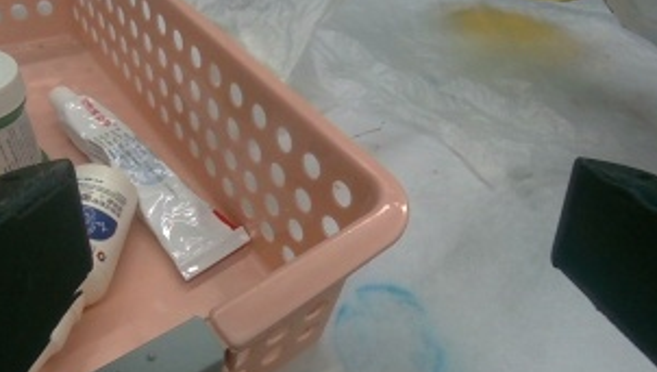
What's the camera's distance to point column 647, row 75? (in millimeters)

I'd say 404 millimeters.

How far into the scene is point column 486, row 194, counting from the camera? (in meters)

Maybe 0.265 meters.

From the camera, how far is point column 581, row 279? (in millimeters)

I'd estimate 81 millimeters.

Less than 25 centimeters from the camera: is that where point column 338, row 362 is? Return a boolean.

true

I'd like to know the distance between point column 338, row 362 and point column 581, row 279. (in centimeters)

Straight line: 11.8 centimeters.

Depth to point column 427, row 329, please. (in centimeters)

The depth is 19.8 centimeters.

